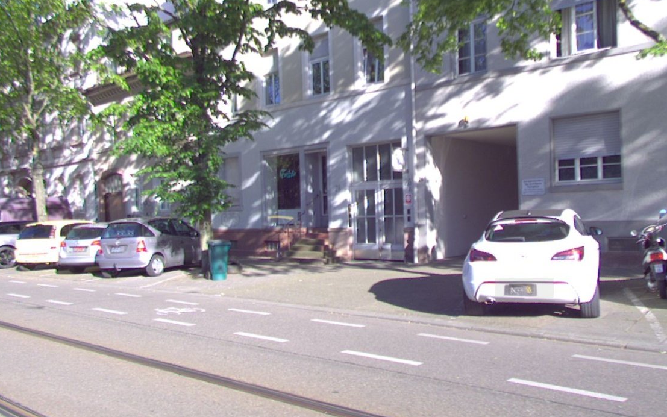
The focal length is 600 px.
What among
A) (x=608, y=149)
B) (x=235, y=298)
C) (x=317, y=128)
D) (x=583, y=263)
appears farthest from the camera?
(x=317, y=128)

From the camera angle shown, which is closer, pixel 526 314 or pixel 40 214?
pixel 526 314

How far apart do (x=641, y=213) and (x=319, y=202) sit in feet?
34.2

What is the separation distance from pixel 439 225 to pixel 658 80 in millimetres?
6850

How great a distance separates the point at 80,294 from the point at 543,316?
10143 millimetres

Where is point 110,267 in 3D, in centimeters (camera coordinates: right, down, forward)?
(-581, 149, 1611)

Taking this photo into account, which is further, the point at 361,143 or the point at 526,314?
the point at 361,143

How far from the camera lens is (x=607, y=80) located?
42.6 feet

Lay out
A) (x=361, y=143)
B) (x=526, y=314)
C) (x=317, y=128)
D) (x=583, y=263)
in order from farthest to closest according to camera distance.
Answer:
(x=317, y=128)
(x=361, y=143)
(x=526, y=314)
(x=583, y=263)

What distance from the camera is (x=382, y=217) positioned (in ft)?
58.2

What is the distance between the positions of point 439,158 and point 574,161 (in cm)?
408

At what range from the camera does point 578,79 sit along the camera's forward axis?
1345cm

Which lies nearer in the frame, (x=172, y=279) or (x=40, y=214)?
(x=172, y=279)

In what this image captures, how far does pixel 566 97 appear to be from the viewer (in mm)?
13635

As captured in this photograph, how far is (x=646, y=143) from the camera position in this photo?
490 inches

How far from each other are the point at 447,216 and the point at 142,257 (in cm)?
848

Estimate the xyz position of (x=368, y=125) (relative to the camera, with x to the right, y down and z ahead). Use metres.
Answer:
(1.05, -2.38, 17.81)

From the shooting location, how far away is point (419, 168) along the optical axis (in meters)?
16.5

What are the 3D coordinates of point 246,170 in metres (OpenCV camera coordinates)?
(-3.09, -1.33, 21.86)

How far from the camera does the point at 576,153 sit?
13642 mm

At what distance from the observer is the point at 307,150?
19648 millimetres

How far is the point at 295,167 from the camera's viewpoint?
76.1 feet

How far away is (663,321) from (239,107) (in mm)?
17178
